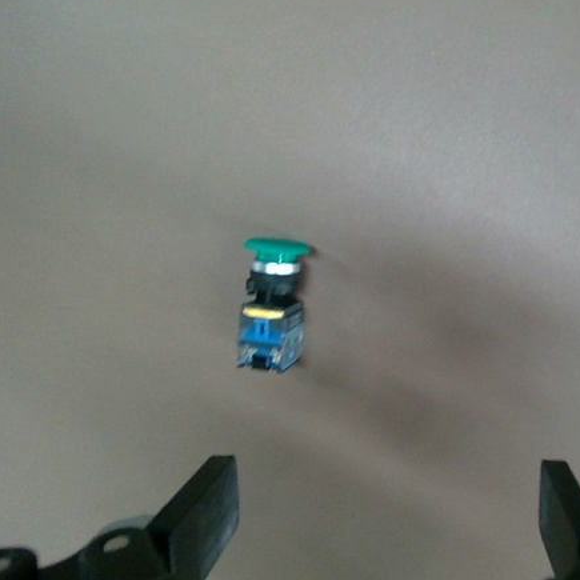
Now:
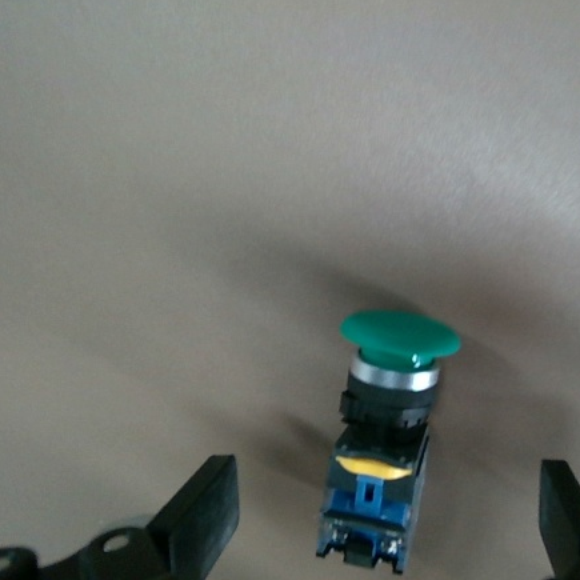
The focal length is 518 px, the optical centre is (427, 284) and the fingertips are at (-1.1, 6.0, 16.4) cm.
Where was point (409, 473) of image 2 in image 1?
[281, 315]
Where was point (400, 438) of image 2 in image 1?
[279, 301]
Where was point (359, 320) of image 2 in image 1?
[254, 240]
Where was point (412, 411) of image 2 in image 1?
[282, 286]
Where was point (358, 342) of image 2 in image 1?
[251, 250]
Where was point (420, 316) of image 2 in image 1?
[290, 238]
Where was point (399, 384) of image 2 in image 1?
[274, 271]
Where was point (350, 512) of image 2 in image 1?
[252, 340]
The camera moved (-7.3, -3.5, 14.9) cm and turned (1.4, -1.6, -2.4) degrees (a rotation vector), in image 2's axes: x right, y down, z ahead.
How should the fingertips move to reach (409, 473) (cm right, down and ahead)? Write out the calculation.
In image 1: (281, 315)
Lens distortion: small
Without the rotation = (281, 315) rotated by (-1.4, 1.6, 2.4) degrees = (295, 322)
Parallax in y = 322 - 473 = -151 px
Pixels from centre = 322 - 284 = 38 px
Depth = (focal length * move down - pixels from centre * move ahead) / parallax = (518 * (-3.5) - 38 * 14.9) / (-151) = (-1813 - 566.2) / (-151) = -2379.2 / (-151) = 15.8 cm
Right of the camera = (x - centre x) * depth / focal length = (409 - 427) * 15.8 / 518 = -0.5 cm
Down from the camera = (y - centre y) * depth / focal length = (473 - 284) * 15.8 / 518 = 5.8 cm
From the fingertips = (right, down, depth) - fingertips = (-0.5, 5.8, 15.8) - (-1.1, 6.0, 16.4) = (0.6, -0.2, -0.6) cm
Between the fingers? yes
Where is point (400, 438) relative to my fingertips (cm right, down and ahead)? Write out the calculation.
In image 1: (279, 301)
Lens distortion: small
Without the rotation = (279, 301) rotated by (-1.4, 1.6, 2.4) degrees = (294, 308)
Parallax in y = 308 - 438 = -130 px
Pixels from centre = 308 - 284 = 24 px
Depth = (focal length * move down - pixels from centre * move ahead) / parallax = (518 * (-3.5) - 24 * 14.9) / (-130) = (-1813 - 357.6) / (-130) = -2170.6 / (-130) = 16.7 cm
Right of the camera = (x - centre x) * depth / focal length = (400 - 427) * 16.7 / 518 = -0.9 cm
Down from the camera = (y - centre y) * depth / focal length = (438 - 284) * 16.7 / 518 = 5.0 cm
From the fingertips = (right, down, depth) - fingertips = (-0.9, 5.0, 16.7) - (-1.1, 6.0, 16.4) = (0.2, -1.0, 0.3) cm
Between the fingers? yes
